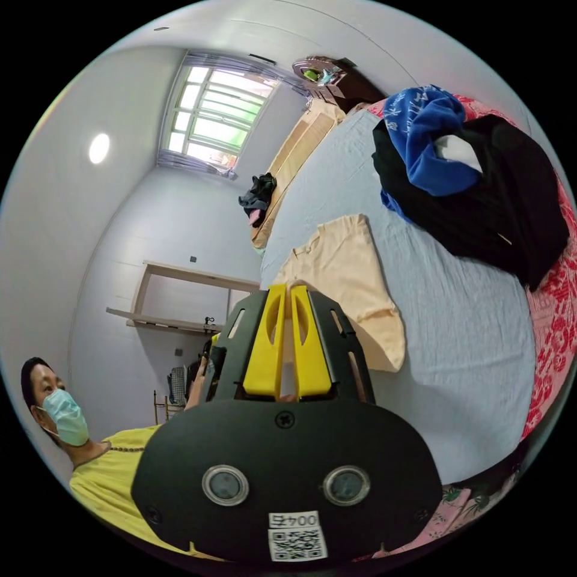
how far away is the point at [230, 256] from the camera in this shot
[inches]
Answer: 112.2in.
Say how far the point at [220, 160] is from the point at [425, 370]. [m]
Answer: 4.552m.
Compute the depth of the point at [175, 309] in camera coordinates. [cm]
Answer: 246.7cm.
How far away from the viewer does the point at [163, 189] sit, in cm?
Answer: 251.7cm.
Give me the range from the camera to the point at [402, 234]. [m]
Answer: 0.317m.
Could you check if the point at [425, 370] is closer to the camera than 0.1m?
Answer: No.
